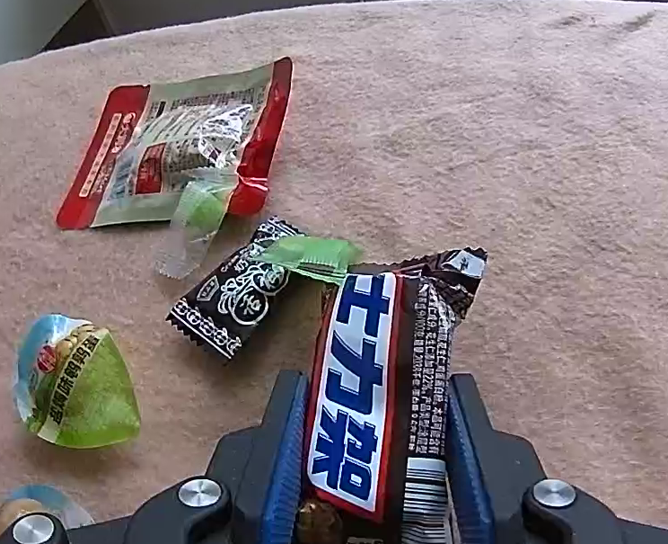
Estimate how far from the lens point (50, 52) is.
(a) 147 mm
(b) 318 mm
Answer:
(b) 318 mm
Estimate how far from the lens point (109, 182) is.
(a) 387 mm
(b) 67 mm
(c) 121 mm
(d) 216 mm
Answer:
(d) 216 mm
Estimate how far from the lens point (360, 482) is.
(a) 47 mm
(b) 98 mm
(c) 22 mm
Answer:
(b) 98 mm
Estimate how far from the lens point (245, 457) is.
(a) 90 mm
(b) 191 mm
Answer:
(a) 90 mm
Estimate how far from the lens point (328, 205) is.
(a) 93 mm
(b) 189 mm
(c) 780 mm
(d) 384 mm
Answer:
(b) 189 mm
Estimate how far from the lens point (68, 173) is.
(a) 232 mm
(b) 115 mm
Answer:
(a) 232 mm
